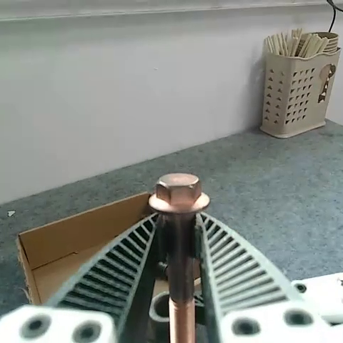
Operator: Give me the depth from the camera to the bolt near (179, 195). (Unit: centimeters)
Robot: 11.8 centimeters.
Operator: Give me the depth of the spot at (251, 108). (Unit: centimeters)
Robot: 67.3 centimeters.
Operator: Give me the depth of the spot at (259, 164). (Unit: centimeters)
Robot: 56.4 centimeters.
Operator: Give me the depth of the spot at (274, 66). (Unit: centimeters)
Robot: 60.5 centimeters.
